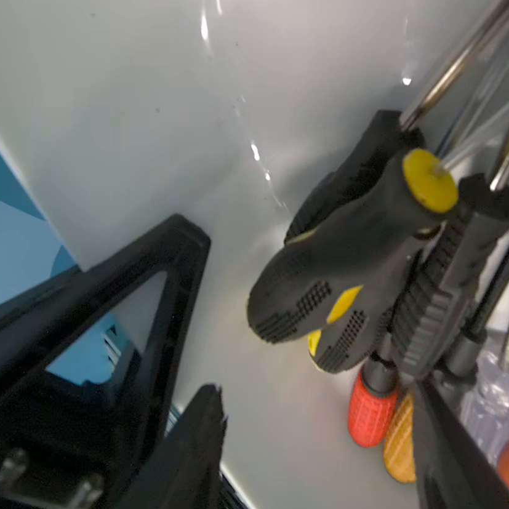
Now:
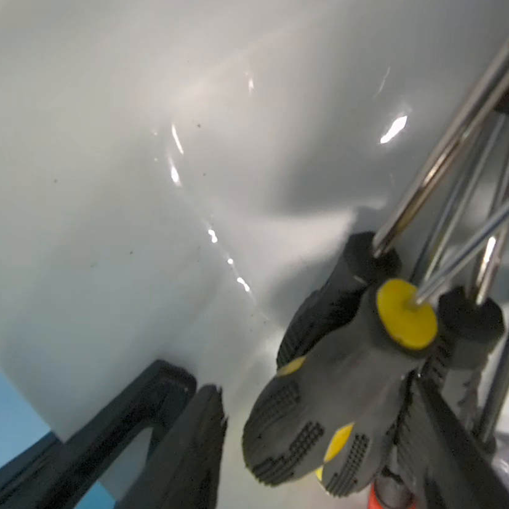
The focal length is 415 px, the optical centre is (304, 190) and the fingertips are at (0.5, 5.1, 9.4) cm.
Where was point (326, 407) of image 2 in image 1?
[336, 268]
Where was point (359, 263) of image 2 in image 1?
[385, 136]
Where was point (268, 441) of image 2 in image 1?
[275, 298]
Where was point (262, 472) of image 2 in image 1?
[265, 328]
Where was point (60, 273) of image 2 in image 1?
[99, 111]
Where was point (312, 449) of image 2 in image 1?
[318, 306]
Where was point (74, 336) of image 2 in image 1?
[106, 175]
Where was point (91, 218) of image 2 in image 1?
[131, 65]
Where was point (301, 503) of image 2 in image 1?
[296, 372]
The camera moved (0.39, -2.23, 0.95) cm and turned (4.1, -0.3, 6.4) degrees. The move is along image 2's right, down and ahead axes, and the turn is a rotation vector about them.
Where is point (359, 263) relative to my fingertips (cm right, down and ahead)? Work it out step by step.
In image 1: (385, 136)
Lens distortion: small, but non-square pixels can throw off triangulation
Depth by eye ≈ 10.6 cm
Right of the camera ≈ 1.4 cm
Down from the camera ≈ 1.7 cm
Offset = (right, down, depth) - fingertips = (1.4, 1.7, 10.6) - (0.5, 5.1, 9.4) = (0.9, -3.4, 1.2) cm
Between the fingers? no
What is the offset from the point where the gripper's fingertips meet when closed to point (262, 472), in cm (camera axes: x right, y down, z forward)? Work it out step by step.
In image 1: (265, 328)
Lens distortion: small
With the camera's turn undone = (265, 328) rotated by (-4.1, 0.3, -6.4) degrees = (284, 365)
Disparity in y = 365 - 472 = -107 px
Pixels from centre = 365 - 190 = 175 px
Depth = (focal length · move down - pixels from centre · move ahead) / disparity = (415 · (-2.23) - 175 · 0.95) / (-107) = (-925.45 - 166.25) / (-107) = -1091.7 / (-107) = 10.2 cm
Right of the camera ≈ -1.0 cm
Down from the camera ≈ 6.5 cm
Offset = (right, down, depth) - fingertips = (-1.0, 6.5, 10.2) - (0.5, 5.1, 9.4) = (-1.5, 1.4, 0.8) cm
Between the fingers? maybe
